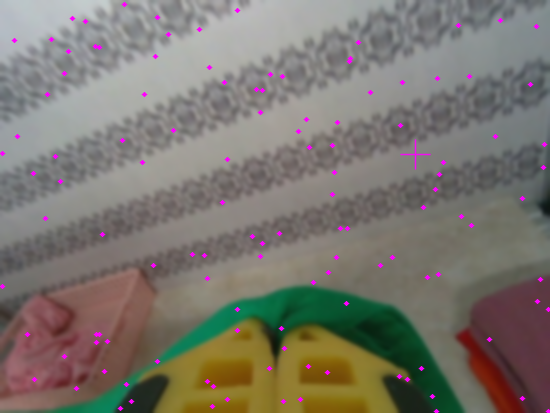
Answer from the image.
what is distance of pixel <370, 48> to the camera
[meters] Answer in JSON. {"answer_m": 0.446}
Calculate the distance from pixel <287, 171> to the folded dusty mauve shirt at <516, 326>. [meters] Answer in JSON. {"answer_m": 0.370}
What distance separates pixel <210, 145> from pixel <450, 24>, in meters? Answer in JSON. {"answer_m": 0.372}
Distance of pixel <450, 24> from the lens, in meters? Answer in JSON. {"answer_m": 0.423}
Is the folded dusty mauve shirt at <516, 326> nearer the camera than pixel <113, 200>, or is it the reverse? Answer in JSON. {"answer": "folded dusty mauve shirt at <516, 326>"}
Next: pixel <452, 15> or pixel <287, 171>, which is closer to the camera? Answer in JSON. {"answer": "pixel <452, 15>"}
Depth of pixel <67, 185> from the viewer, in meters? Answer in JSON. {"answer_m": 0.603}
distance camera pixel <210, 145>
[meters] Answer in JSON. {"answer_m": 0.545}
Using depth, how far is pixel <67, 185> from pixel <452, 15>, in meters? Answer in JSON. {"answer_m": 0.654}
